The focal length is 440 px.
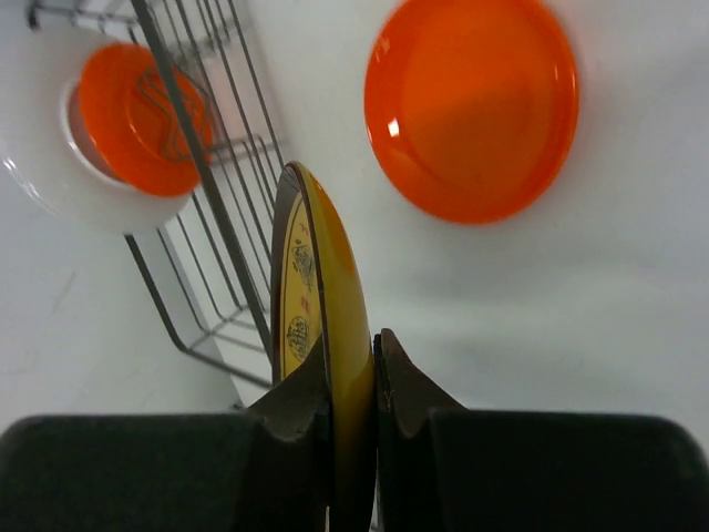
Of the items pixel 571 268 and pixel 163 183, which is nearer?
pixel 571 268

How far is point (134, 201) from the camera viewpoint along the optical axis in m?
0.428

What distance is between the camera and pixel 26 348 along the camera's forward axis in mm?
681

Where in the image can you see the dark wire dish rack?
[212, 223]

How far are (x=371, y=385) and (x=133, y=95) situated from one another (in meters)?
0.405

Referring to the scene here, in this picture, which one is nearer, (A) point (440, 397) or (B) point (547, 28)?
(A) point (440, 397)

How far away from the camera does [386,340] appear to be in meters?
0.128

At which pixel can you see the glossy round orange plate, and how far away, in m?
[471, 106], 0.272 m

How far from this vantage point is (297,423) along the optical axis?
7.2 cm

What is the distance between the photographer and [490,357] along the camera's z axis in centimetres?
36.0

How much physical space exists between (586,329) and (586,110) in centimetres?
14.2

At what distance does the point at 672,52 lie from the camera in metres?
0.203

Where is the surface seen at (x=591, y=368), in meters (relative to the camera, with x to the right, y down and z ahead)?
(0.161, 0.069, 0.301)

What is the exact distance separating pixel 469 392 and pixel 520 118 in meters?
0.245

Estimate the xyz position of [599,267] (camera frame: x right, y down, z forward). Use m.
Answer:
(0.149, -0.001, 0.268)

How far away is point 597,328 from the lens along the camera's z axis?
28.6cm

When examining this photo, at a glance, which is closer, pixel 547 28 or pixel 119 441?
pixel 119 441

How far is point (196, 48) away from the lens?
45.0 centimetres

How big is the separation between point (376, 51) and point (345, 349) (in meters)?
0.260
